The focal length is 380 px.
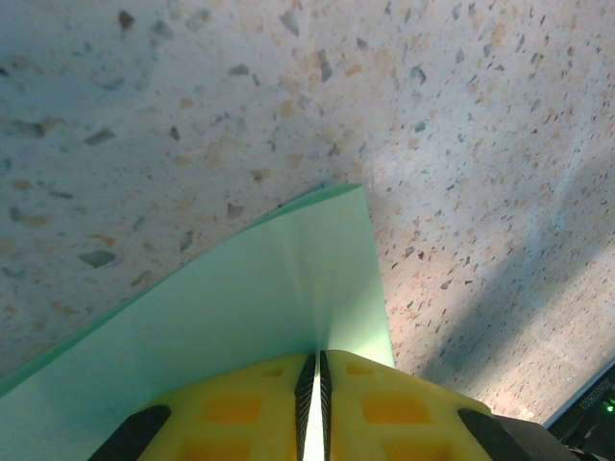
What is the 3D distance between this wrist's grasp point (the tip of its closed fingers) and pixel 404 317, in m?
0.031

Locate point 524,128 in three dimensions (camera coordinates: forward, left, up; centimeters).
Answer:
(9.8, -5.8, 2.7)

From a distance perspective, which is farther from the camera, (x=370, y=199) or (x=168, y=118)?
(x=370, y=199)

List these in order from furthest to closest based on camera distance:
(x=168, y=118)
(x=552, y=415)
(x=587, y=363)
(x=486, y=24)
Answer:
(x=552, y=415) → (x=587, y=363) → (x=486, y=24) → (x=168, y=118)

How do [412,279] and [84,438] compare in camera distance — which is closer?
[84,438]

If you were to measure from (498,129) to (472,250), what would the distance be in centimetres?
3.7

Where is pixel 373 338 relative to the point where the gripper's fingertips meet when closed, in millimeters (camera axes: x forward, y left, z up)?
(8, -16, 5)

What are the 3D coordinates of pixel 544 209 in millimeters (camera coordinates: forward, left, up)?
(127, -81, 7)

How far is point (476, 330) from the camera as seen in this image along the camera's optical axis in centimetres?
14.0

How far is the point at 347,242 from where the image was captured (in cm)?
7.9

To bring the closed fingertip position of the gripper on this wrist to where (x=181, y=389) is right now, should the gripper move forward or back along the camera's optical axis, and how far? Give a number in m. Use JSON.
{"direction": "back", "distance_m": 0.024}

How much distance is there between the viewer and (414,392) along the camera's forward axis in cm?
6.8

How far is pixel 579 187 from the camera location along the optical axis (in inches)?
5.31

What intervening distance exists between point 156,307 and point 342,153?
42 millimetres

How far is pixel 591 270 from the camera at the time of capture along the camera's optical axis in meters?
0.186

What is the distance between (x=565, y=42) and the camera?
9.2 cm

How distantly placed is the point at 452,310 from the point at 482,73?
0.074 metres

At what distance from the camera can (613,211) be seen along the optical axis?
16.7cm

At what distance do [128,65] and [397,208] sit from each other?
60 millimetres

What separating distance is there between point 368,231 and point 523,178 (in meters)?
0.060

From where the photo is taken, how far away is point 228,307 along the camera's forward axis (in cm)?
7.0

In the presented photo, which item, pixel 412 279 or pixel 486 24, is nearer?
pixel 486 24

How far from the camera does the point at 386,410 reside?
66 millimetres

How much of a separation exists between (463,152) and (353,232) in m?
0.035

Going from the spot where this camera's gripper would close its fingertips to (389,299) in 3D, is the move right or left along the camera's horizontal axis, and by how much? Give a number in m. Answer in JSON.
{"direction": "right", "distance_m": 0.021}

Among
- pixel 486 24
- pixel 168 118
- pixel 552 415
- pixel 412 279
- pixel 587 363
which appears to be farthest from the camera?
pixel 552 415

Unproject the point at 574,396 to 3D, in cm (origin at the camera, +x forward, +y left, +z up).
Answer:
(33.6, -24.2, -15.1)
